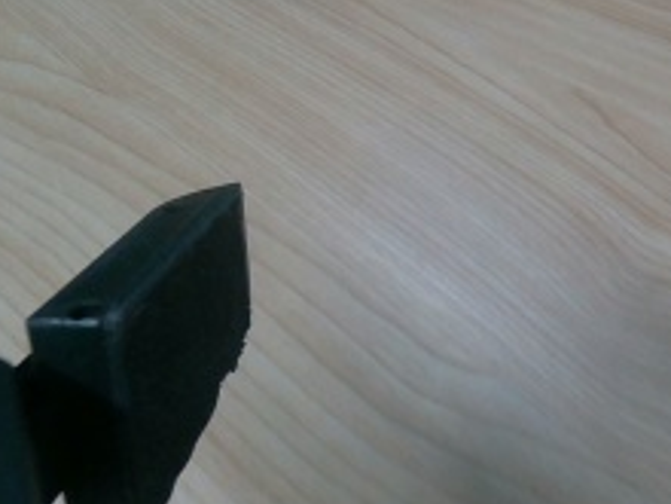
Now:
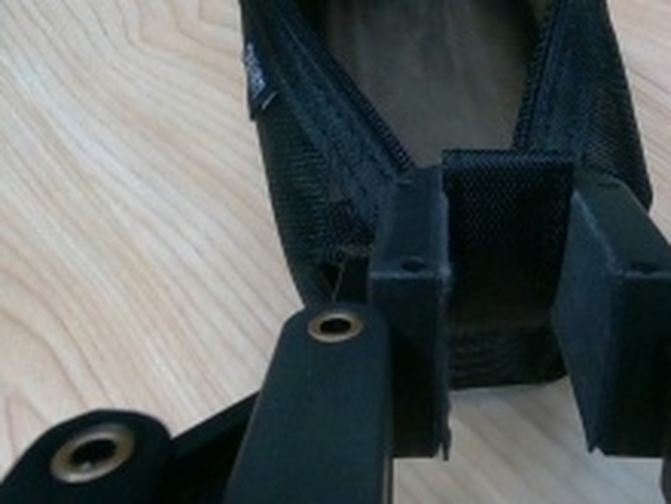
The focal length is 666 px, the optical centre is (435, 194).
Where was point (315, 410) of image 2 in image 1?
on the gripper
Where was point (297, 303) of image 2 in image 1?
hidden
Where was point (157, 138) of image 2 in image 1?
out of view
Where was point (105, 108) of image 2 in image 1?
out of view
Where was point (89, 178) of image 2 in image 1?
out of view
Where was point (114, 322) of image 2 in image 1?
out of view
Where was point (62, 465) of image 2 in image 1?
on the gripper
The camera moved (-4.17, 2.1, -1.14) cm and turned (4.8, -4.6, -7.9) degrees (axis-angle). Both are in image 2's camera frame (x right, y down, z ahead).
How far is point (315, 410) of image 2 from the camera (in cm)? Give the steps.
Match in image 1: it moves with the camera, so can't triangulate
Estimated depth: about 5.9 cm
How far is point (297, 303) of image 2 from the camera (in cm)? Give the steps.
Match in image 1: hidden, so can't triangulate
Estimated depth: about 17.9 cm
